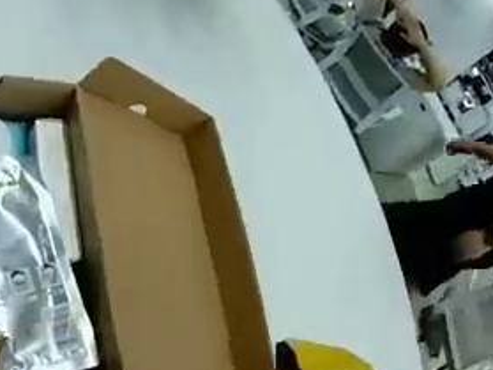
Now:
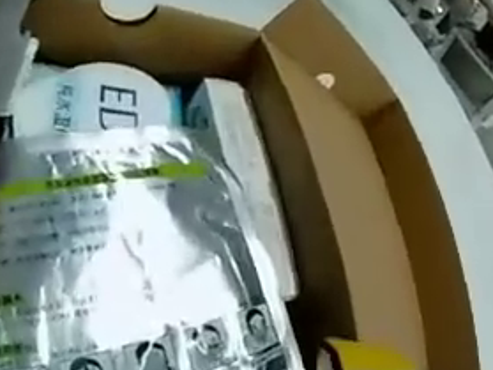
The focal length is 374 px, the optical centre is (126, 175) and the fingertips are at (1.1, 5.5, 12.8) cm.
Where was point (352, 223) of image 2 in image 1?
[121, 216]
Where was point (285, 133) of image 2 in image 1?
[80, 158]
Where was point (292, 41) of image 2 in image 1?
[103, 87]
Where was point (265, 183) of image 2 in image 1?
[67, 190]
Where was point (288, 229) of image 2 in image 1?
[78, 218]
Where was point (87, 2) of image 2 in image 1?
out of view
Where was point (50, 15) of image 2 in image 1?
out of view
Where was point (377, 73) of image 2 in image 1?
[183, 102]
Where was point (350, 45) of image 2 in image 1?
[152, 85]
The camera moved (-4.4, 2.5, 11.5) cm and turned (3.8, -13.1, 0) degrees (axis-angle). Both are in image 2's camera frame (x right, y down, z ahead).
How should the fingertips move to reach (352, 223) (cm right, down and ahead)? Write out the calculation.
Same point in image 1: (121, 216)
Lens distortion: too large to triangulate
Depth by eye ≈ 14.2 cm
Right of the camera ≈ 9.9 cm
Down from the camera ≈ 2.1 cm
From the fingertips = (right, down, depth) − fingertips = (9.9, 2.1, 14.2) − (1.1, 5.5, 12.8) = (8.8, -3.4, 1.4) cm
Between the fingers? no
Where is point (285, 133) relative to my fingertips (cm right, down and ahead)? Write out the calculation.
Same point in image 1: (80, 158)
Lens distortion: too large to triangulate
Depth by eye ≈ 16.0 cm
Right of the camera ≈ 7.3 cm
Down from the camera ≈ -1.9 cm
From the fingertips = (right, down, depth) − fingertips = (7.3, -1.9, 16.0) − (1.1, 5.5, 12.8) = (6.2, -7.4, 3.2) cm
Between the fingers? no
